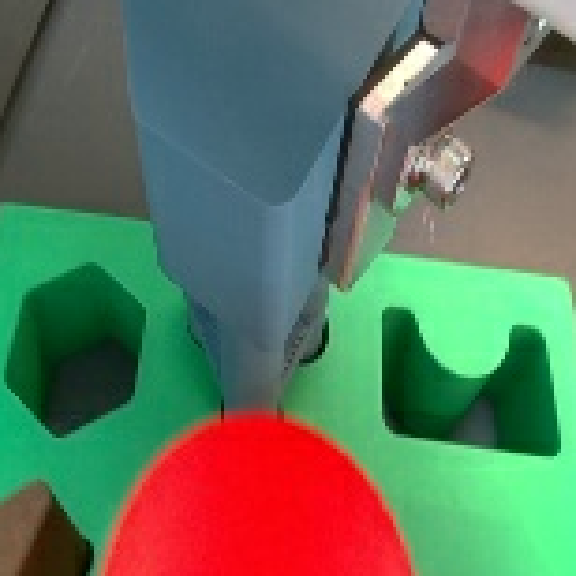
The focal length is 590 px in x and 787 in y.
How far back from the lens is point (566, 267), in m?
0.308
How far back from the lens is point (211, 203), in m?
0.113
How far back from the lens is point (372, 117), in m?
0.111
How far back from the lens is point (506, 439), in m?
0.257
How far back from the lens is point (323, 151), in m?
0.110
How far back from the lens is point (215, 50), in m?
0.119
